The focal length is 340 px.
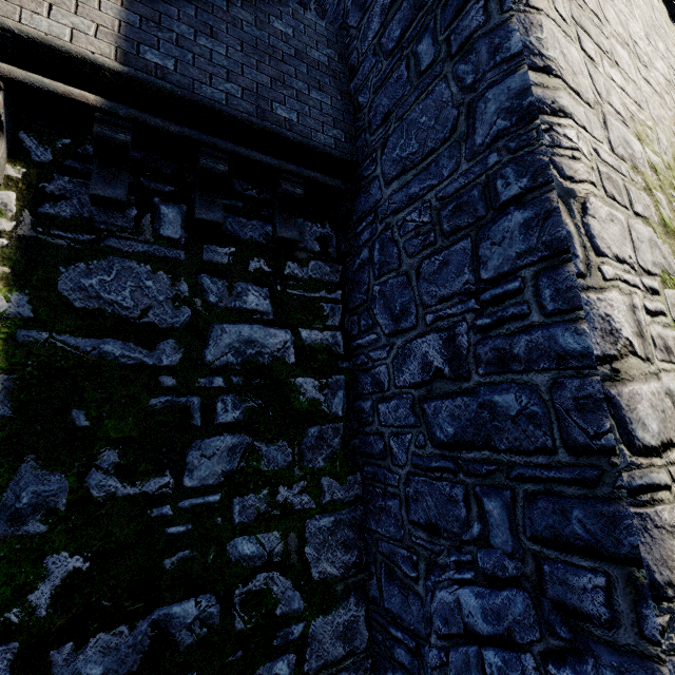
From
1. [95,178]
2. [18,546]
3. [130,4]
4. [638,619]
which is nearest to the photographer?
[638,619]

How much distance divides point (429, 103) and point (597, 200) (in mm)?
2117

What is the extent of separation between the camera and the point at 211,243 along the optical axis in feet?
13.5

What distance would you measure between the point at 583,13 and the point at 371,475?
6.00m

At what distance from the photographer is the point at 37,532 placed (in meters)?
2.80

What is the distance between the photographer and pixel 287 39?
15.9 feet

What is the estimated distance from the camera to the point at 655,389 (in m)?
2.50

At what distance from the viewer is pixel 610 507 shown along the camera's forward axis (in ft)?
7.26

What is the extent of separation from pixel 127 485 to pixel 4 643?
1.25 metres

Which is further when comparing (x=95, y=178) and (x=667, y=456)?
(x=95, y=178)

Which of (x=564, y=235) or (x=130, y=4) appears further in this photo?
(x=130, y=4)

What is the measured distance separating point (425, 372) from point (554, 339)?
131 centimetres

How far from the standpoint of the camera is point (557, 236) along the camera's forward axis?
103 inches

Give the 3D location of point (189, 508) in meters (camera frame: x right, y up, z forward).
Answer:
(-1.49, -1.72, 3.39)

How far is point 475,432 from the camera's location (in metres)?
3.02

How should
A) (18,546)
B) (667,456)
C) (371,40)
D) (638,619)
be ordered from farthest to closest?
(371,40) → (18,546) → (667,456) → (638,619)

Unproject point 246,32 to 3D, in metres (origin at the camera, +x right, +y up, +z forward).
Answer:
(-1.22, 4.07, 4.50)

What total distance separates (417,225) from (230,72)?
10.0 feet

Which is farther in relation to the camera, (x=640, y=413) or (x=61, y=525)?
(x=61, y=525)

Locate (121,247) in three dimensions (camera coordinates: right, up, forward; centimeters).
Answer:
(-231, 96, 361)

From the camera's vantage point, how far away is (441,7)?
3.71 meters

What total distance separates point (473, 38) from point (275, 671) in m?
6.66

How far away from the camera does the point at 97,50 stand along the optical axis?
3.44 meters
